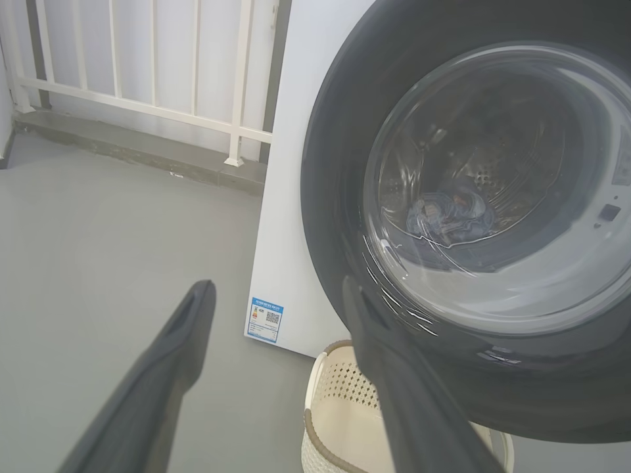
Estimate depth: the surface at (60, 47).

1139 mm

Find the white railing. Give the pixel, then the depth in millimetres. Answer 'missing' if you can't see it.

(154, 67), 1096 mm

